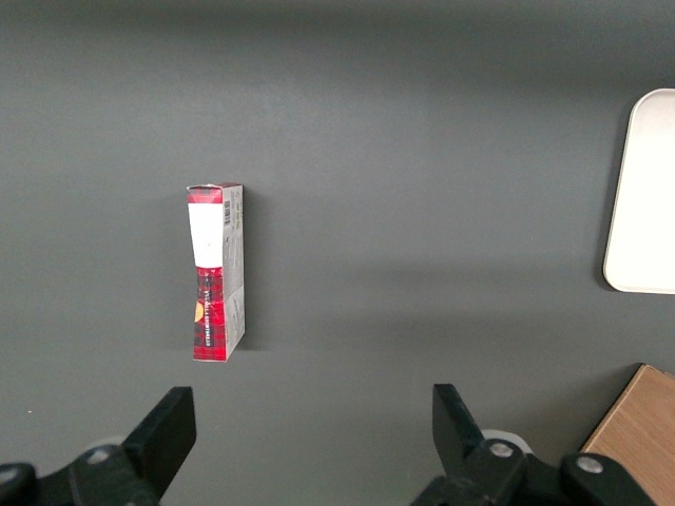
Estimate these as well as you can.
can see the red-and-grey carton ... yes
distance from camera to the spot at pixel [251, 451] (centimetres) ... 60.1
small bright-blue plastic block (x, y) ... small bright-blue plastic block not found
